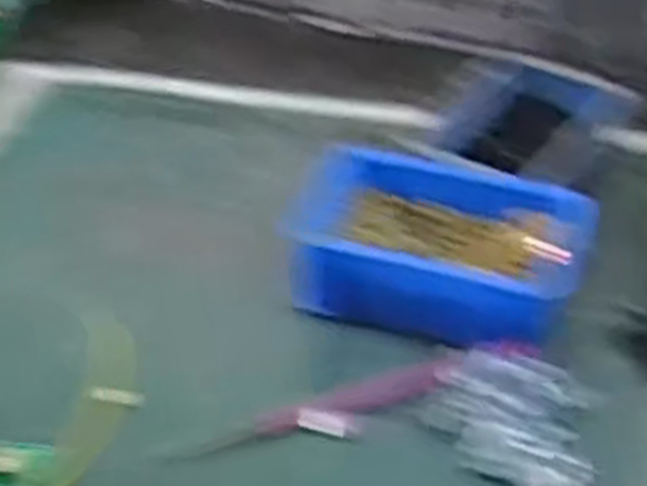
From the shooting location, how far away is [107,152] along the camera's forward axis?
2.521 feet

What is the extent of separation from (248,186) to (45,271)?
14.1cm

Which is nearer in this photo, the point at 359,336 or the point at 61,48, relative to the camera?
the point at 359,336

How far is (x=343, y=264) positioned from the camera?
582mm

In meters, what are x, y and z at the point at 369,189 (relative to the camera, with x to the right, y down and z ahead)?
(0.028, -0.032, 0.656)

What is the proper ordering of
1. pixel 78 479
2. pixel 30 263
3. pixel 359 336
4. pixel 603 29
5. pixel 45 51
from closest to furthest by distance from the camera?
pixel 78 479, pixel 359 336, pixel 30 263, pixel 603 29, pixel 45 51

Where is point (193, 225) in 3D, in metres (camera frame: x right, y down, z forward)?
(-0.081, -0.010, 0.679)

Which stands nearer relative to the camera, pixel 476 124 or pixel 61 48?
pixel 476 124

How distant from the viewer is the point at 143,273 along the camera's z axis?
2.117ft

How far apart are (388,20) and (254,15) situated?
126 mm

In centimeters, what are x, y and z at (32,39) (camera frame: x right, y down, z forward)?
(-27.5, -19.1, 105.0)

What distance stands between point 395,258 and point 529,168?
0.461ft

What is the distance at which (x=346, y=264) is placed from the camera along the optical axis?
1.907 feet

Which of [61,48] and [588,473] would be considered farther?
[61,48]

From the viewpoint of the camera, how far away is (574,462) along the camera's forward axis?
52.4 centimetres

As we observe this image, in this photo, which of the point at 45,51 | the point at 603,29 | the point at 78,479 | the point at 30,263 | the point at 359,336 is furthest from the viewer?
the point at 45,51

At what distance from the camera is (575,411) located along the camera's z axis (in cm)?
55.1

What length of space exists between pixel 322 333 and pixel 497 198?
0.129 meters

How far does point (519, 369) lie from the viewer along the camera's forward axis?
0.568m

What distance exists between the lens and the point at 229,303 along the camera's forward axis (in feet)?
2.019

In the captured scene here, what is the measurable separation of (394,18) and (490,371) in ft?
1.256

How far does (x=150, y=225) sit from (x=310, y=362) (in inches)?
6.48

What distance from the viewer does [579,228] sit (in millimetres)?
606
